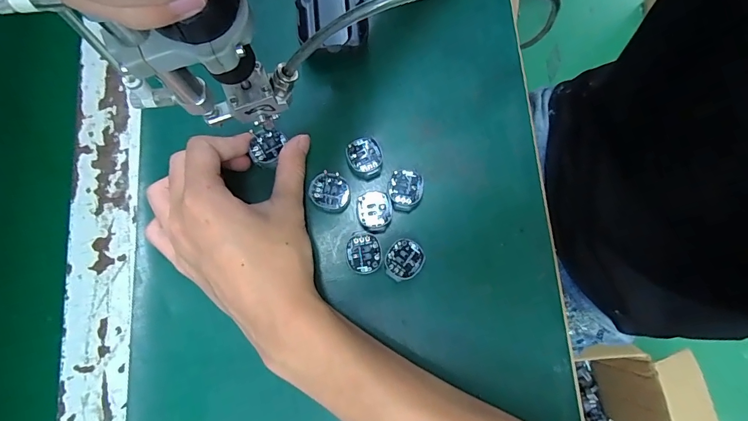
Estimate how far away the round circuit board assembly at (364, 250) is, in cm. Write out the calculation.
Endpoints: (363, 231), (363, 274)
Actual size ≈ 2.9 cm
Size in the image = 274 - 231 = 43 px
Focal length ≈ 390 px
Distance from the camera = focal length × actual size / size in the image = 390 × 2.9 / 43 = 26.3 cm
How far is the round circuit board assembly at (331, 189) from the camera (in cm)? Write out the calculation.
Endpoints: (326, 170), (326, 212)
Actual size ≈ 3.0 cm
Size in the image = 212 - 170 = 42 px
Distance from the camera = focal length × actual size / size in the image = 390 × 3.0 / 42 = 27.9 cm
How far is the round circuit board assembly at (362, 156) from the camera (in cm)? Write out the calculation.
Endpoints: (365, 137), (365, 179)
Actual size ≈ 3.1 cm
Size in the image = 179 - 137 = 42 px
Distance from the camera = focal length × actual size / size in the image = 390 × 3.1 / 42 = 28.8 cm
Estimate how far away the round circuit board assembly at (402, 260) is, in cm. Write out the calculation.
Endpoints: (404, 238), (404, 280)
Actual size ≈ 2.9 cm
Size in the image = 280 - 238 = 42 px
Distance from the camera = focal length × actual size / size in the image = 390 × 2.9 / 42 = 26.9 cm
